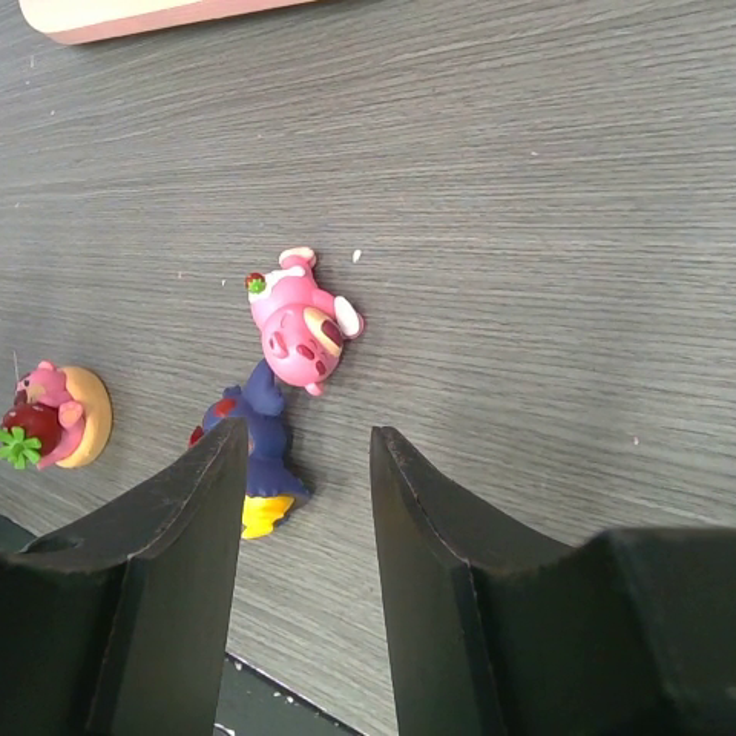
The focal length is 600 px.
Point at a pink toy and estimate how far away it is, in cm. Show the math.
Position in the image: (305, 322)
Edge pixels: (266, 274), (335, 368)
Size in pixels = sqrt((335 - 266)**2 + (368 - 274)**2) = 117 px
True size ~ 5.0 cm
Distance = focal length * true size / size in pixels = 600 * 5.0 / 117 = 25.6 cm
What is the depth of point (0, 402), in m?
0.424
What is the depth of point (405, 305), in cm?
24.8
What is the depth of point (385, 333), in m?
0.251
